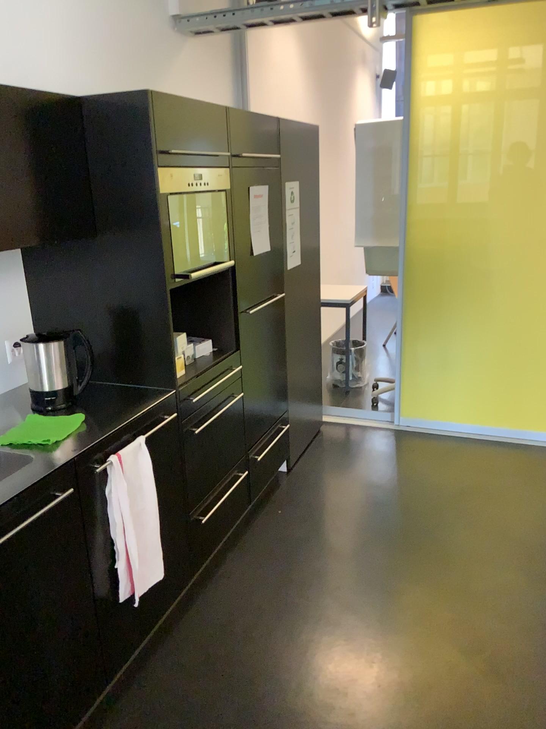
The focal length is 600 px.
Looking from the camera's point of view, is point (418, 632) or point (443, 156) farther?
point (443, 156)

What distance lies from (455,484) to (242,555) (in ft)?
4.09

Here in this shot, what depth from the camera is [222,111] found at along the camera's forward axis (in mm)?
2389

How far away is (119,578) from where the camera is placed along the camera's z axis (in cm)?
189

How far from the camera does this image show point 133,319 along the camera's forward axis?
2125 millimetres

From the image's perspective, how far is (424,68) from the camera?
3377 mm

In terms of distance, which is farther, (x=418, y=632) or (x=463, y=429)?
(x=463, y=429)

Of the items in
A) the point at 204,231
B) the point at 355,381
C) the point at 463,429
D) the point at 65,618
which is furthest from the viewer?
the point at 355,381

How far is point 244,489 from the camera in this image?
2.86m

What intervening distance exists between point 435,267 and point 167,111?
2158 mm

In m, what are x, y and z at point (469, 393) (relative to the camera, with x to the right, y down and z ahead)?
(1.25, 0.23, 3.81)

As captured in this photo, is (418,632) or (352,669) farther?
(418,632)

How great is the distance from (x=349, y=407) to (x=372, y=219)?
1.32 m

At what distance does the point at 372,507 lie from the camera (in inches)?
119

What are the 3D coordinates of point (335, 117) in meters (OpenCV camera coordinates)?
(0.45, -1.71, 4.30)

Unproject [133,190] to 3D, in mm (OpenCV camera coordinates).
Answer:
(-457, -547, 1993)

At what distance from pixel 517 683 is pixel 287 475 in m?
1.62

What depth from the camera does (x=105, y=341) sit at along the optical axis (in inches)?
86.3

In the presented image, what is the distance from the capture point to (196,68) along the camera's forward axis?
330 centimetres

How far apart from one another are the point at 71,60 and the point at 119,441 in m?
1.55

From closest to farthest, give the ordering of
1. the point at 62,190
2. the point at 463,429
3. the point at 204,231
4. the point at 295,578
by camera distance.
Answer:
the point at 62,190 → the point at 204,231 → the point at 295,578 → the point at 463,429

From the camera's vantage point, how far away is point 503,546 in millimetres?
2648

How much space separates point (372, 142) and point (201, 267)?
2181 mm
